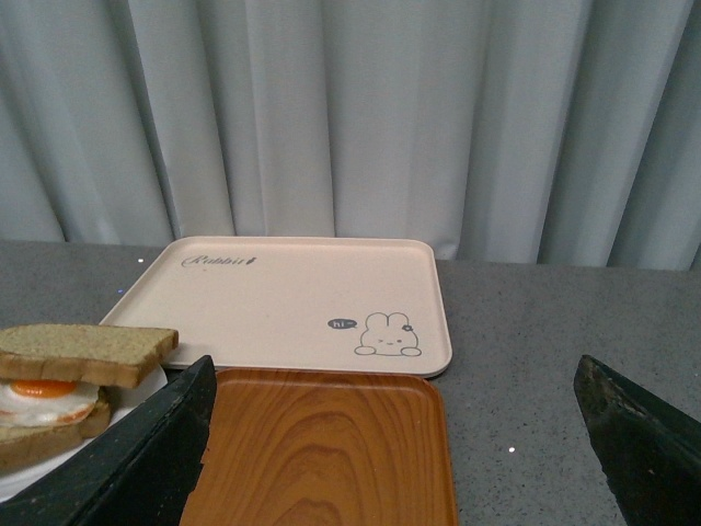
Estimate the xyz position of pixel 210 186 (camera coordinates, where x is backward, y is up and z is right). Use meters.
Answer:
(-0.597, 0.112, -0.193)

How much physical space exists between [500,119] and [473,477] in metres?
0.41

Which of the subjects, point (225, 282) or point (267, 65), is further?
point (225, 282)

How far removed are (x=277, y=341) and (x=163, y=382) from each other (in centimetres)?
11.9

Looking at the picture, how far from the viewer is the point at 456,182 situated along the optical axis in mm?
573

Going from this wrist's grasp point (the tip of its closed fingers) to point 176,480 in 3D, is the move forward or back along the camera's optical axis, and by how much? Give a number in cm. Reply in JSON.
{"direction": "back", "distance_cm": 1.9}

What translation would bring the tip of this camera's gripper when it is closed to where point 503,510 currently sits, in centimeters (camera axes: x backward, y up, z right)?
(-21.0, -15.1, 10.1)

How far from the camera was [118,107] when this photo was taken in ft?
1.81

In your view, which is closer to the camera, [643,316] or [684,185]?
[643,316]

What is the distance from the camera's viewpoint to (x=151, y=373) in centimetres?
39.6

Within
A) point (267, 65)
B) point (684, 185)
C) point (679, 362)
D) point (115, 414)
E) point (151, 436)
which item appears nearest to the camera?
point (151, 436)

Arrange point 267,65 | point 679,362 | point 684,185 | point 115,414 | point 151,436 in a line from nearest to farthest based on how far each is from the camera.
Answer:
point 151,436
point 115,414
point 679,362
point 267,65
point 684,185

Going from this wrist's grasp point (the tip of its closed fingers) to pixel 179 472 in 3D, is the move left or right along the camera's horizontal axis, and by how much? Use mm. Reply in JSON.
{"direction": "left", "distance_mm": 41}

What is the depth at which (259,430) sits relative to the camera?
1.206 ft

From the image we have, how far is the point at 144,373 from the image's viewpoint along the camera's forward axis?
36.0cm

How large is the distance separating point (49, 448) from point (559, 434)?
0.41m

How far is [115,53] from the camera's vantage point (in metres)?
0.52

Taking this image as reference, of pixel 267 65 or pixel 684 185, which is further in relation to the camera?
pixel 684 185

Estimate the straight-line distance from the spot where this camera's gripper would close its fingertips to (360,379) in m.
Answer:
0.32

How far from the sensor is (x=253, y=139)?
0.57 meters

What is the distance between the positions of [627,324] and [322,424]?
1.183ft

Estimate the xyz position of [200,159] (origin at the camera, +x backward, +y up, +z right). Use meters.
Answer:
(-0.572, 0.143, -0.198)

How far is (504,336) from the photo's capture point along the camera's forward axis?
0.47 m

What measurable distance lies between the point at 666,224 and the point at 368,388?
462 mm

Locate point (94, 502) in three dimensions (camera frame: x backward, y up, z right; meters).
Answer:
(-0.060, -0.033, -0.036)

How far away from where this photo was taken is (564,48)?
18.51 inches

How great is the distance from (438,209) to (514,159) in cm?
11.4
